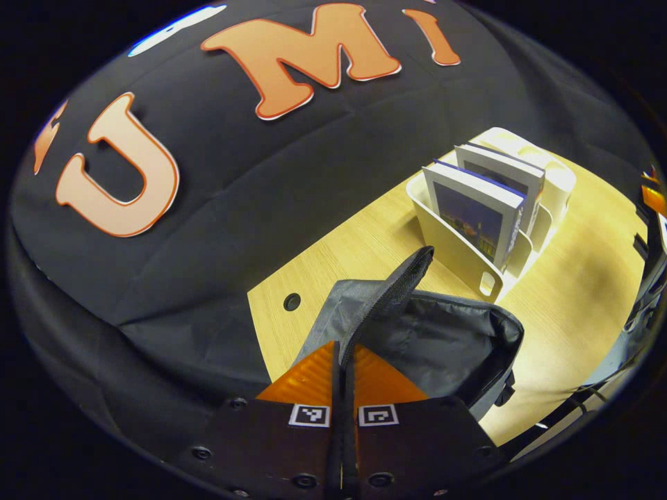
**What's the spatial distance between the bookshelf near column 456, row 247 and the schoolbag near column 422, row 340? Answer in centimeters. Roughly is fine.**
Roughly 20 cm

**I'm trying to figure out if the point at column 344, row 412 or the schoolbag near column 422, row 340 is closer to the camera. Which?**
The point at column 344, row 412

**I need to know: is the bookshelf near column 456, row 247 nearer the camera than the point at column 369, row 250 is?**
Yep

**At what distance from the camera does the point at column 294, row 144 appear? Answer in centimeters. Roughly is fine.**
Roughly 42 cm

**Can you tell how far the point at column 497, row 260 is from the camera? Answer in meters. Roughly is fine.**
Roughly 0.30 m

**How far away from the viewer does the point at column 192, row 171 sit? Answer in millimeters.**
Roughly 348 mm

